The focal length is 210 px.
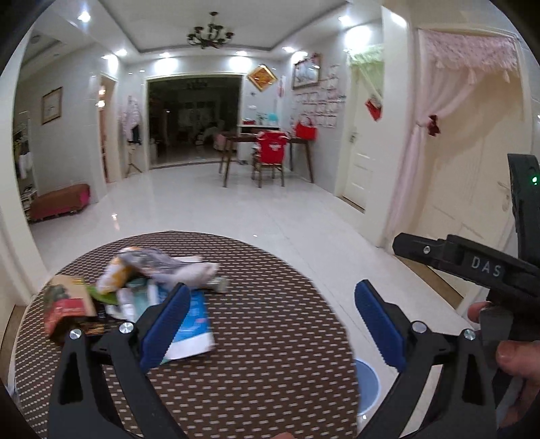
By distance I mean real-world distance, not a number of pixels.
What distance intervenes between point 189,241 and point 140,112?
4.43 metres

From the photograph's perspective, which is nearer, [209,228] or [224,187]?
[209,228]

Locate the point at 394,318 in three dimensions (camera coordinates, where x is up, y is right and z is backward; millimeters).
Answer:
(-39, 52, -70)

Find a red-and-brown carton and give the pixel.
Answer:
(65, 303)

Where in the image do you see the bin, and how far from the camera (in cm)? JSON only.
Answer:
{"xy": [367, 382], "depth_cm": 52.5}

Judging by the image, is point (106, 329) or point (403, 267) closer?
point (106, 329)

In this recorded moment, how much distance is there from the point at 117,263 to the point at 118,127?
4.26m

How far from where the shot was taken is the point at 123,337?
54mm

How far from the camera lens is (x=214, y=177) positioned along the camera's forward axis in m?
3.39

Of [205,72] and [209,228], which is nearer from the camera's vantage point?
[209,228]

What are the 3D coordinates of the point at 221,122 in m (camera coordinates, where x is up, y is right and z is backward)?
(2.622, -1.254, -4.708)

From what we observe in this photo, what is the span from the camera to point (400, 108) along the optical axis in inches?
46.99

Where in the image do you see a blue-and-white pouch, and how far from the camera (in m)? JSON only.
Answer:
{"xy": [193, 324], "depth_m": 0.224}

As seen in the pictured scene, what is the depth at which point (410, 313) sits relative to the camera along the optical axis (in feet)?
3.44

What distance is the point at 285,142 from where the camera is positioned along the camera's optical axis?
9.037 ft

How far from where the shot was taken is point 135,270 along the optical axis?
263 millimetres

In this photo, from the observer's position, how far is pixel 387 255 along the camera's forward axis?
1.65 metres

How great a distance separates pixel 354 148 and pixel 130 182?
3822mm

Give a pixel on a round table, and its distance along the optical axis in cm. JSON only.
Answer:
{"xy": [270, 338], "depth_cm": 23.3}

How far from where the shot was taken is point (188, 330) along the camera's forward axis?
21.5cm

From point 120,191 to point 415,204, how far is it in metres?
3.93
